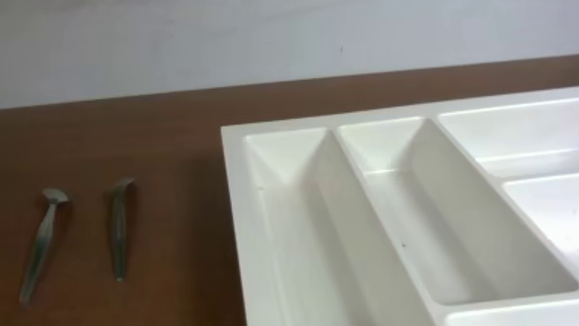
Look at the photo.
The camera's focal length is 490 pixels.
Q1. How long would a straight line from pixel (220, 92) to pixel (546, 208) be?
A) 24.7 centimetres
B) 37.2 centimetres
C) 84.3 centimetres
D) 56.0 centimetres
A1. B

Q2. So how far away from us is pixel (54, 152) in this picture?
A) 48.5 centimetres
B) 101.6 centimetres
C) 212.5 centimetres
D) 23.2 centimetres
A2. A

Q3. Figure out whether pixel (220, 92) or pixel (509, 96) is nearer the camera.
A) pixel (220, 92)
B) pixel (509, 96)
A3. B

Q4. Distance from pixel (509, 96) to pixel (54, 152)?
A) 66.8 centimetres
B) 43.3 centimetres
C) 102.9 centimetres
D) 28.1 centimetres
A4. B

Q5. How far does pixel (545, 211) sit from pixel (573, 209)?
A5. 2.0 centimetres

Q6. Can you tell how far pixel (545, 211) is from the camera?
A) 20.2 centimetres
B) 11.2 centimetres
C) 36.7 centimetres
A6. C

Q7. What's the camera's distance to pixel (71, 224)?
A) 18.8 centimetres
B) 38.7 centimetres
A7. B

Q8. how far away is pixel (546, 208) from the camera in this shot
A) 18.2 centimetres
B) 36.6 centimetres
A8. B

